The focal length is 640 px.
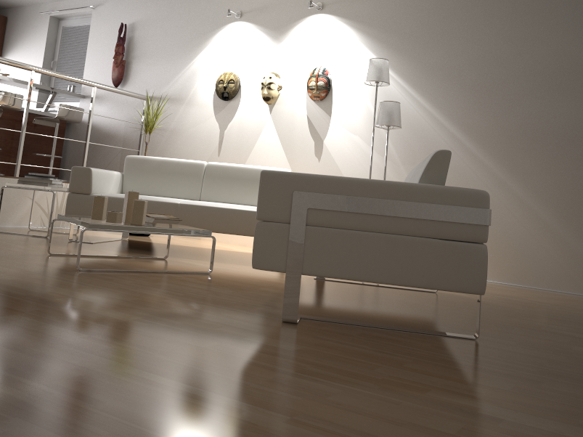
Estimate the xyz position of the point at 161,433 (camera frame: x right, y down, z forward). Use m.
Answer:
(-0.25, 0.40, 1.30)

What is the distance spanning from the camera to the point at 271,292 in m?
3.34

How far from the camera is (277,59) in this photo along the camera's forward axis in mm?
6174

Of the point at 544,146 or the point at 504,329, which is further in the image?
the point at 544,146

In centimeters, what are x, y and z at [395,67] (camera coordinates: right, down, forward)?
(92, -132, 552)

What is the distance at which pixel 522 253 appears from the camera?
16.3 feet

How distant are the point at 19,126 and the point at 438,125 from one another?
4719mm

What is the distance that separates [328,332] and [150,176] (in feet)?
11.0

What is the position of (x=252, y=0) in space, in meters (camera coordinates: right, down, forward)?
(-0.41, -2.26, 6.36)

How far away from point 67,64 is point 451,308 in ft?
21.2

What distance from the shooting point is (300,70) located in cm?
603

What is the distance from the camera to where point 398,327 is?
267cm

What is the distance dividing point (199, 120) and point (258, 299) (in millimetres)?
3958

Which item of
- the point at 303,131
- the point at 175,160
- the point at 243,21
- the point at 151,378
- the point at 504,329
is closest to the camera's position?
the point at 151,378

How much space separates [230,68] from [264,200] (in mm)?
4231

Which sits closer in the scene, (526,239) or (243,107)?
(526,239)

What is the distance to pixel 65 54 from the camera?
319 inches

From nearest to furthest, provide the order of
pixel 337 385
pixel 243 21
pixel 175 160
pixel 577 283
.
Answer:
1. pixel 337 385
2. pixel 577 283
3. pixel 175 160
4. pixel 243 21

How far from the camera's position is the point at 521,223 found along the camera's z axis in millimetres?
4970

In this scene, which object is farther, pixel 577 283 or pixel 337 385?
pixel 577 283

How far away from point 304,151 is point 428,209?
3.59m

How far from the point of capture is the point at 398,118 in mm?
4859

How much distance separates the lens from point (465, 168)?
17.0ft
